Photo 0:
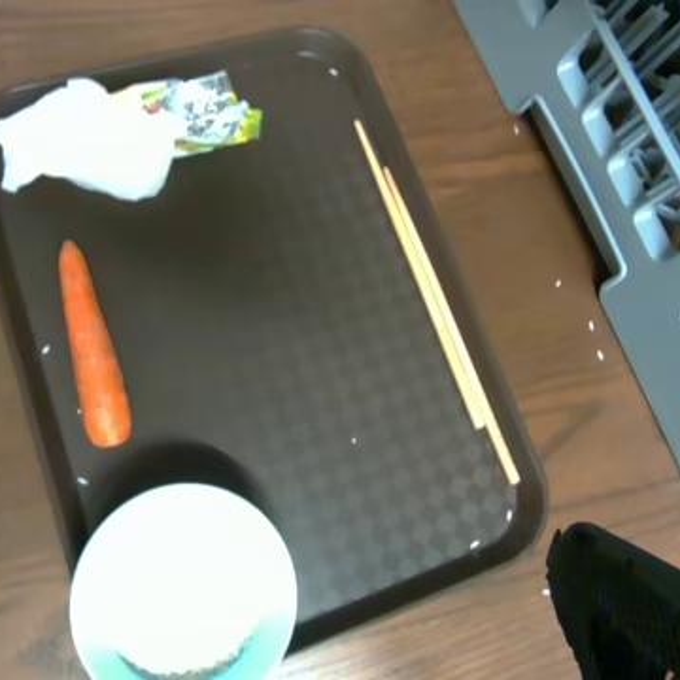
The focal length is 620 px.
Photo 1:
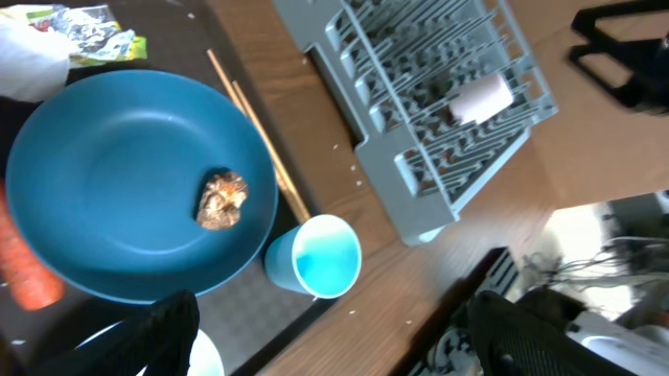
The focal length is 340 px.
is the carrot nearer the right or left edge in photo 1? left
